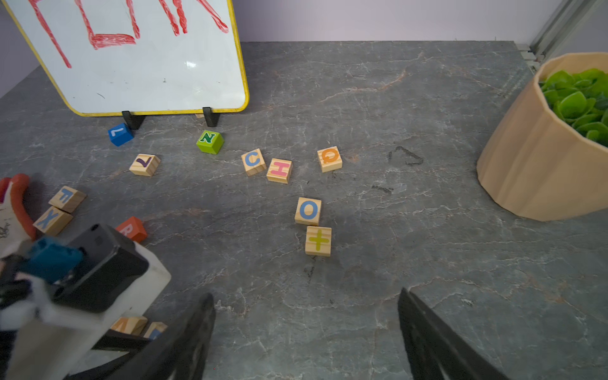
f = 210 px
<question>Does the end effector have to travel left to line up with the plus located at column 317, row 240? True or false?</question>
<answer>false</answer>
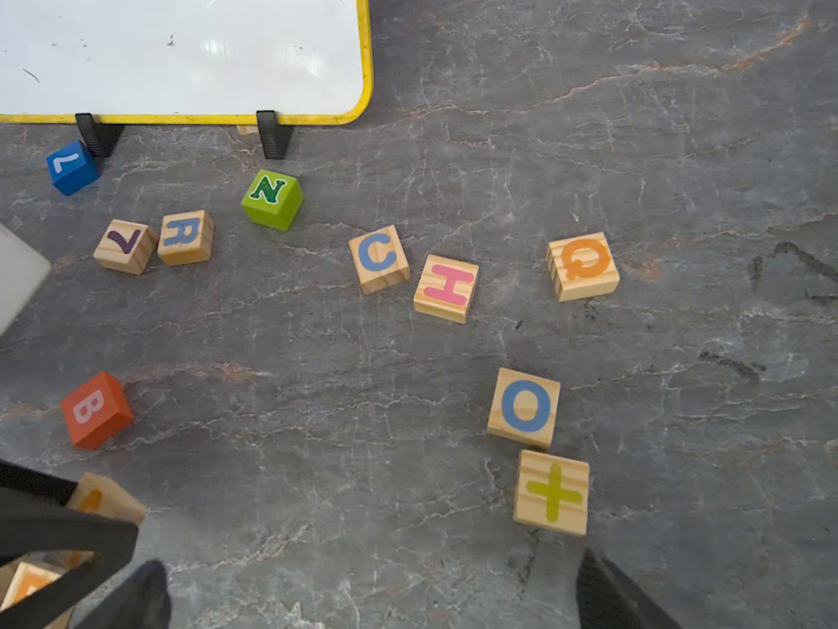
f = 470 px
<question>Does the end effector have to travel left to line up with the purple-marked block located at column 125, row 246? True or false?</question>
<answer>true</answer>
